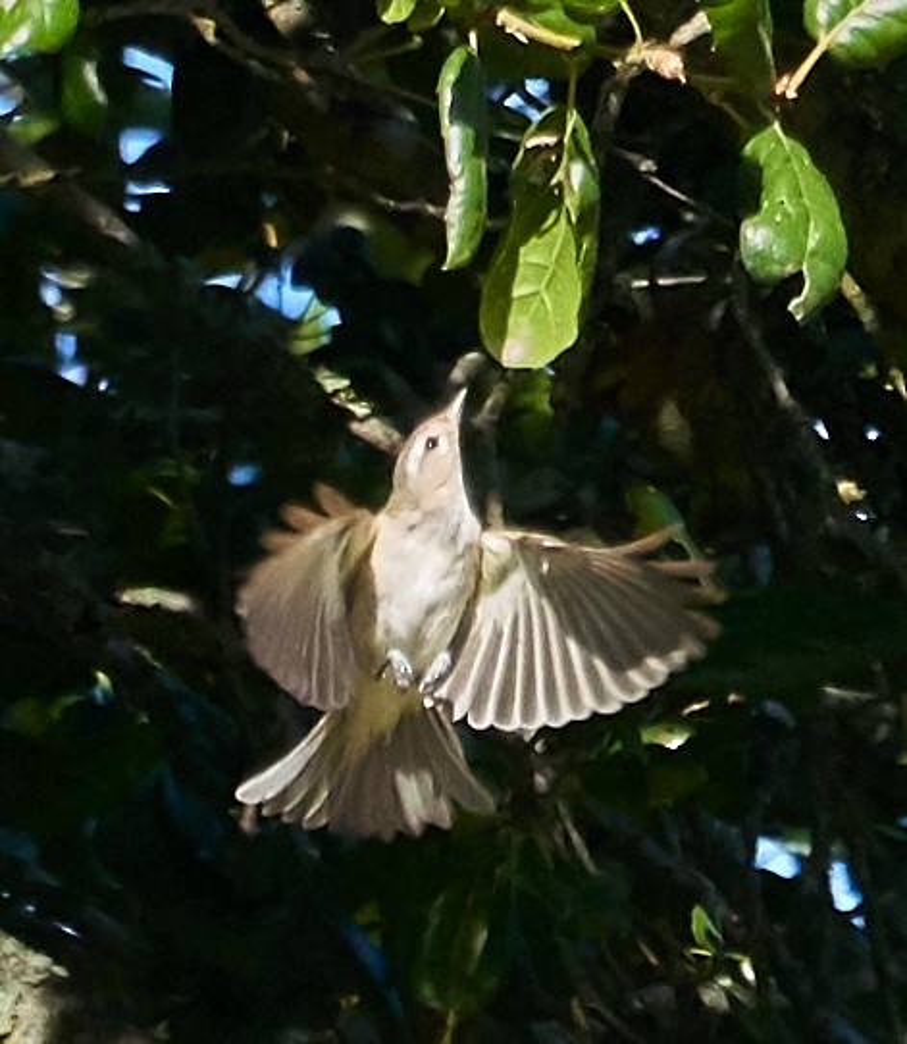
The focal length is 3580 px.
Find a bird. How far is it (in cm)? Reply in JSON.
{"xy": [445, 640], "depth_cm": 86.5}
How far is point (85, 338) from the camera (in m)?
1.03
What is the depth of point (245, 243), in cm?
106.1
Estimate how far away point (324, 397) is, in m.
1.01
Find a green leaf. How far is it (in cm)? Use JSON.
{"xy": [544, 247], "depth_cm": 75.5}
